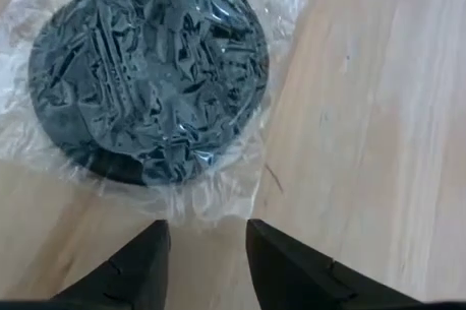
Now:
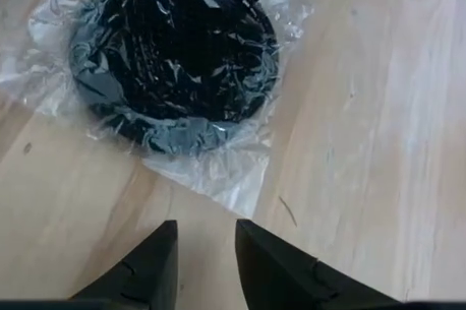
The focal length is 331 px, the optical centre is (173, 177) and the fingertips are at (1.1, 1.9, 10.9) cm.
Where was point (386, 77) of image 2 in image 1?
[388, 37]
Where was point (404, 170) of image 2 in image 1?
[405, 137]
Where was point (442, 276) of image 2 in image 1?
[442, 248]
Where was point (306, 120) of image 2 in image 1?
[297, 82]
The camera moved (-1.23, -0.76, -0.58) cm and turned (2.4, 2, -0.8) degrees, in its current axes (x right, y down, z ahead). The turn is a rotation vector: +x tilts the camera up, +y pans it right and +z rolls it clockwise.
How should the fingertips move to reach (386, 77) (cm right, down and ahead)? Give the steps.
Same point in image 1: (388, 37)
Lens distortion: small
Corrected for the turn = (388, 37) rotated by (-2.4, -2, 0.8) degrees = (370, 59)
Parallax in y = 59 − 77 = -18 px
Pixels from centre = 59 − 177 = -118 px
Depth = (focal length × move down − pixels from centre × move ahead) ÷ parallax = (331 × (-0.76) − (-118) × (-0.58)) ÷ (-18) = (-251.56 − 68.44) ÷ (-18) = -320 ÷ (-18) = 17.8 cm
Right of the camera = (x − centre x) × depth ÷ focal length = (386 − 173) × 17.8 ÷ 331 = 11.5 cm
Down from the camera = (y − centre y) × depth ÷ focal length = (77 − 177) × 17.8 ÷ 331 = -5.4 cm
Offset = (right, down, depth) − fingertips = (11.5, -5.4, 17.8) − (1.1, 1.9, 10.9) = (10.4, -7.3, 6.9) cm
Is that point where the fingertips would close? no
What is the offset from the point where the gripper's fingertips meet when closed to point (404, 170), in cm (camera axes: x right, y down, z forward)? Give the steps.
Same point in image 1: (405, 137)
Lens distortion: small
Corrected for the turn = (405, 137) rotated by (-2.4, -2, 0.8) degrees = (388, 155)
Parallax in x = 388 − 404 = -16 px
Pixels from centre = 388 − 173 = 215 px
Depth = (focal length × move right − pixels from centre × move ahead) ÷ parallax = (331 × (-1.23) − 215 × (-0.58)) ÷ (-16) = (-407.13 − (-124.7)) ÷ (-16) = -282.43 ÷ (-16) = 17.7 cm
Right of the camera = (x − centre x) × depth ÷ focal length = (404 − 173) × 17.7 ÷ 331 = 12.4 cm
Down from the camera = (y − centre y) × depth ÷ focal length = (170 − 177) × 17.7 ÷ 331 = -0.4 cm
Offset = (right, down, depth) − fingertips = (12.4, -0.4, 17.7) − (1.1, 1.9, 10.9) = (11.3, -2.3, 6.8) cm
Is that point where the fingertips would close? no
